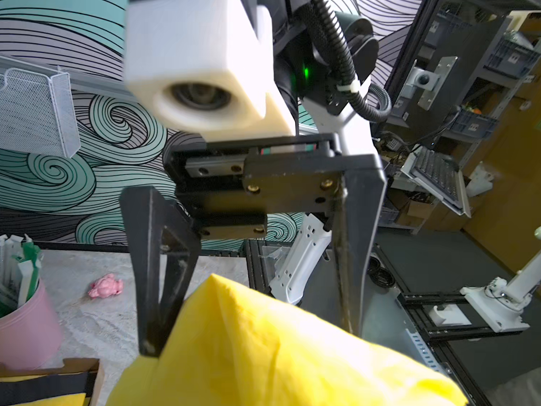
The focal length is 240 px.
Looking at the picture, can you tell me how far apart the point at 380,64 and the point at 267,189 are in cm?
64.3

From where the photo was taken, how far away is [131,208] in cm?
12.6

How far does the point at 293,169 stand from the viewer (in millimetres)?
130

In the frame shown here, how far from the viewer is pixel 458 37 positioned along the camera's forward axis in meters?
0.59

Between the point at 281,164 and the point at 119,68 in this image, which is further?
the point at 119,68

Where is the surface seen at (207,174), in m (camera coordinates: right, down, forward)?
(-0.039, -0.016, 0.151)

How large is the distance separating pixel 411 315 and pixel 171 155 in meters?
0.86

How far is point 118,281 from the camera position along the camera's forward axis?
589 millimetres

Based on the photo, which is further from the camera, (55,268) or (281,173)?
(55,268)

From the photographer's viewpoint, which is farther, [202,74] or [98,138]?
[98,138]

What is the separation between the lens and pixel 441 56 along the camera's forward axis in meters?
0.64

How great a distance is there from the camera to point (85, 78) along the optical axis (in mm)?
511

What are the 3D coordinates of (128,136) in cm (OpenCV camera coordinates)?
(-35.2, -15.3, 61.0)

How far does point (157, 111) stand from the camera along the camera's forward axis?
8.4 cm

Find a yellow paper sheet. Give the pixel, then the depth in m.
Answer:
(270, 352), 0.065 m

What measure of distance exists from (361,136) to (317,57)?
0.453 feet

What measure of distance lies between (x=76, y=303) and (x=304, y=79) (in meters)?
0.67

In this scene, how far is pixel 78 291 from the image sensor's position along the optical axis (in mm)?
578
